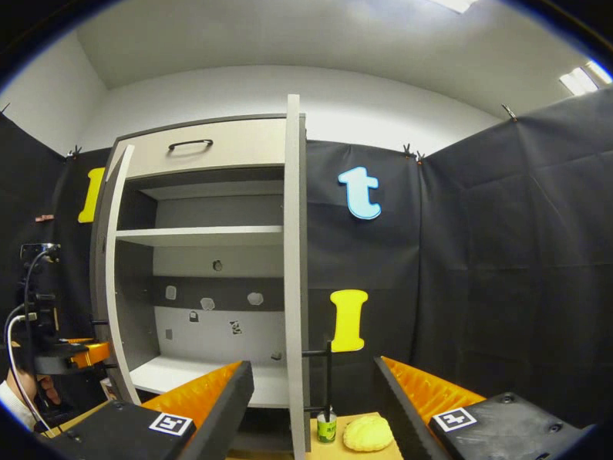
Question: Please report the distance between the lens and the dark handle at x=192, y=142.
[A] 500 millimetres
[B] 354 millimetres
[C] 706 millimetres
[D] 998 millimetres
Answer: A

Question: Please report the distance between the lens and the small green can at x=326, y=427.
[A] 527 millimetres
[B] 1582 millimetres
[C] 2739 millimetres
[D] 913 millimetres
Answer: A

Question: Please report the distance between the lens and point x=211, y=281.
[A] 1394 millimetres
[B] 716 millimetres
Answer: B

